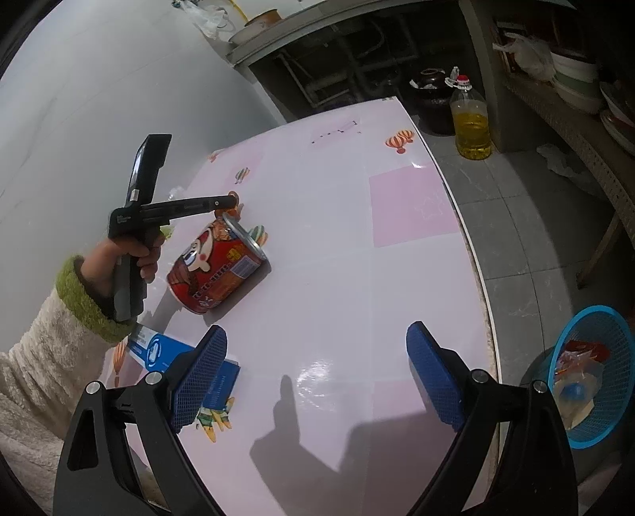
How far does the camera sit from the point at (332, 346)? 6.4 inches
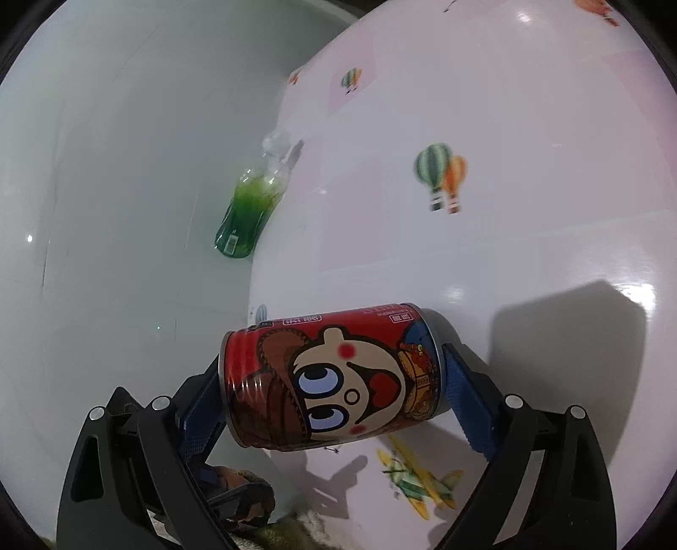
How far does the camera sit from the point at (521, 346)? 3.7 inches
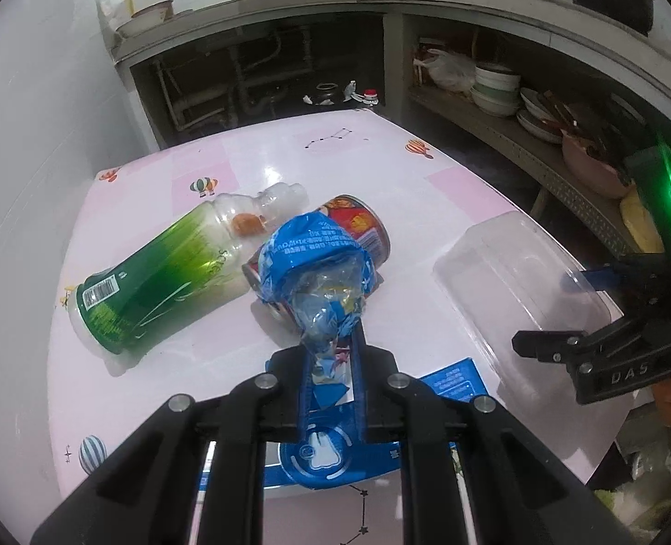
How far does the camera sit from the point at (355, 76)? 48.5 inches
